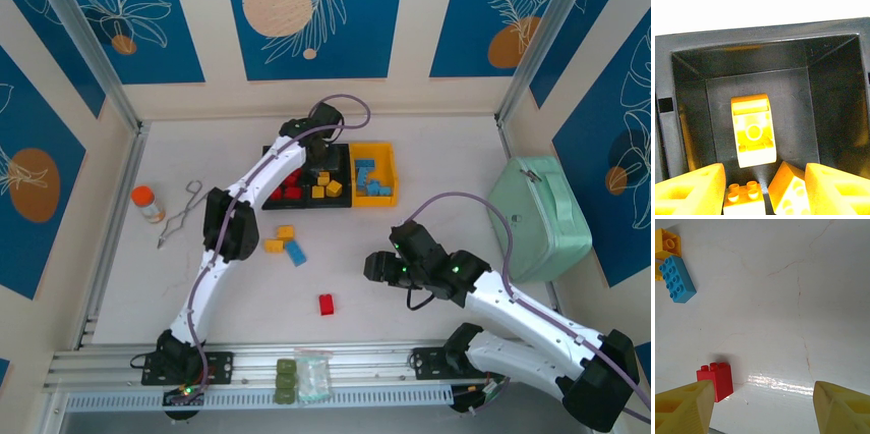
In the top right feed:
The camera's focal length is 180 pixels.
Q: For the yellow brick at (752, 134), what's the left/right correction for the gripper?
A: Left: 9 millimeters
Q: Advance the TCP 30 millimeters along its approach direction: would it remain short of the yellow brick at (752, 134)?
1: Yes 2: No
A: 1
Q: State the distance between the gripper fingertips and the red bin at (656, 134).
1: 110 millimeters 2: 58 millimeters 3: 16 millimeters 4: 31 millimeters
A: 2
